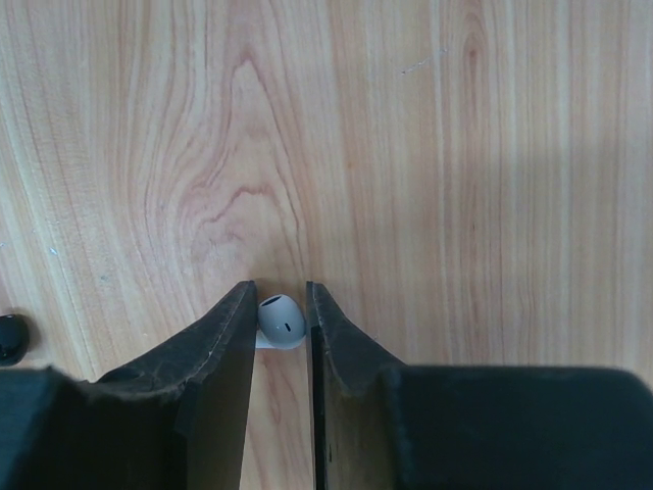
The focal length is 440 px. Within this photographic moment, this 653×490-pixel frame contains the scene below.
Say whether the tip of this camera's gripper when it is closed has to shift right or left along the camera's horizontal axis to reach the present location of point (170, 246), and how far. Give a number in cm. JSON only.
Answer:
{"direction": "left", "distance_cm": 3.8}

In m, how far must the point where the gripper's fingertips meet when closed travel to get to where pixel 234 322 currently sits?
0.045

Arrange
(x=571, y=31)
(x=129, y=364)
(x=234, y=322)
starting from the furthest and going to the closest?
1. (x=571, y=31)
2. (x=234, y=322)
3. (x=129, y=364)

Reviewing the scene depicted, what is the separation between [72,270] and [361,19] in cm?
12.8

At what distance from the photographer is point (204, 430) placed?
7.1cm

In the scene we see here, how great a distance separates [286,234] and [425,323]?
0.188 ft

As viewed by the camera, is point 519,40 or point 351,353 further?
point 519,40

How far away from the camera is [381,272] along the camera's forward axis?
0.150 metres

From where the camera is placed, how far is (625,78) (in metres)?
0.133

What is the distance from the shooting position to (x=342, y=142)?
0.139m

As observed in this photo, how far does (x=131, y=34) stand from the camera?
13.0cm

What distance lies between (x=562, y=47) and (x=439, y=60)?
0.116 ft

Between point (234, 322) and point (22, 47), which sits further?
point (22, 47)

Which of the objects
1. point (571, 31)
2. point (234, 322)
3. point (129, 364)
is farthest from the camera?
point (571, 31)

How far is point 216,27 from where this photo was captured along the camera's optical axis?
0.426ft

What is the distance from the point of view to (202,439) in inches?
2.71

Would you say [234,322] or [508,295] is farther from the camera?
[508,295]

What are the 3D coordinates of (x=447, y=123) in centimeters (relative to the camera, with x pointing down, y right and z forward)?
(-3.8, 3.7, 13.7)

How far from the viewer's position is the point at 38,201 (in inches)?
5.67

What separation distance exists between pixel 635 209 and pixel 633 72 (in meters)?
0.041

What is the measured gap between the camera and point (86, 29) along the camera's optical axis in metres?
0.130

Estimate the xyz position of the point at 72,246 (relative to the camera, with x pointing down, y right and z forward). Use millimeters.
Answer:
(1, -90, 148)

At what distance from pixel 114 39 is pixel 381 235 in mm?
105

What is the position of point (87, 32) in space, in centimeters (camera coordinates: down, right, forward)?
(-6.6, -7.5, 13.0)

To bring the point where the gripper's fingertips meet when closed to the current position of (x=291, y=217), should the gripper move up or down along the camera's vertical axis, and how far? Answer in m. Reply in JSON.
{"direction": "up", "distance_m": 0.026}

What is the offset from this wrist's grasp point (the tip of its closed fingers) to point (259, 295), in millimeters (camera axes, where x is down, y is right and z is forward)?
(1, -7, 4)

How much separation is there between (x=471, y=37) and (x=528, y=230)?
6.2 centimetres
